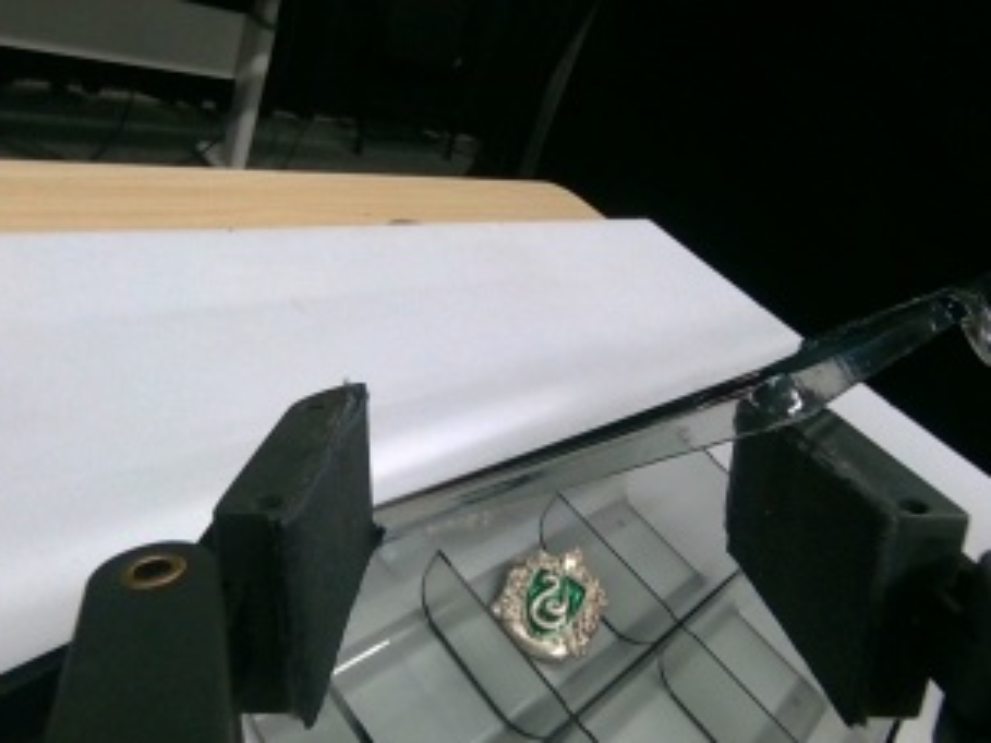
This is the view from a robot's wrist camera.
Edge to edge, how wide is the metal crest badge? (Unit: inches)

1.3 inches

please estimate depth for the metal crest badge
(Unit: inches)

9.2 inches

